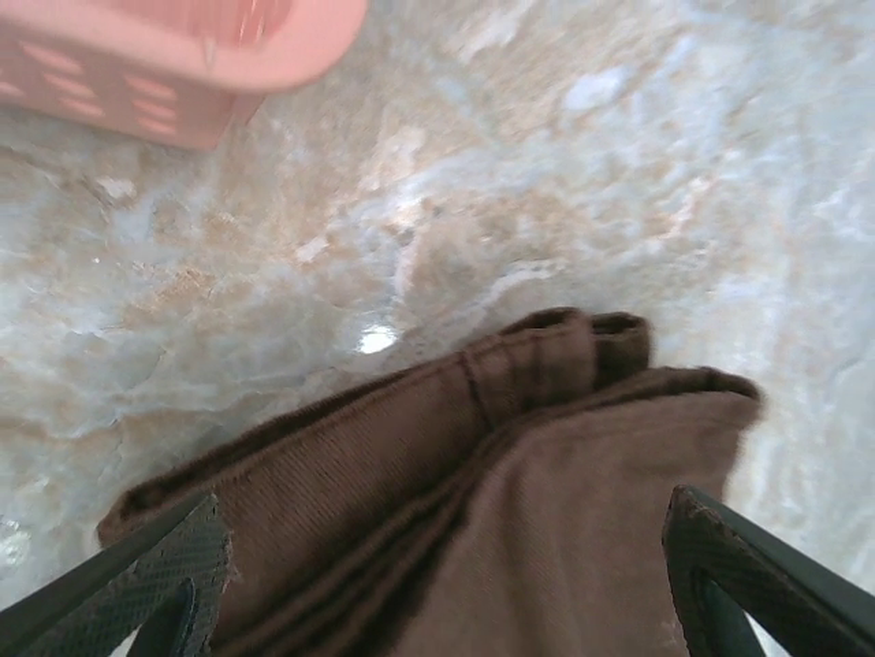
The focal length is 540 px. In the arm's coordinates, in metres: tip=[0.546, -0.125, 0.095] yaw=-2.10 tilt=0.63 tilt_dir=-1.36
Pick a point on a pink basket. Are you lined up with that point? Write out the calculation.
Pink basket: pixel (166, 71)
Where the gripper would land, going straight down: (350, 448)
Error right in the picture ≈ -0.042 m
Error up in the picture ≈ 0.073 m
Picture right, in the arm's axes = (cos(yaw), sin(yaw)) = (cos(-2.10), sin(-2.10)) = (-0.505, -0.863)
Picture up, in the arm's axes = (-sin(yaw), cos(yaw)) = (0.863, -0.505)
Move = error right * picture right + error up * picture up = -0.042 * (-0.505, -0.863) + 0.073 * (0.863, -0.505) = (0.084, -0.001) m
Goal = tip + move = (0.546, -0.125) + (0.084, -0.001) = (0.630, -0.126) m
Distance to move = sqrt(0.084^2 + (-0.001)^2) = 0.084 m
Lined up (within 0.02 m)? 0.084 >= 0.02, so no
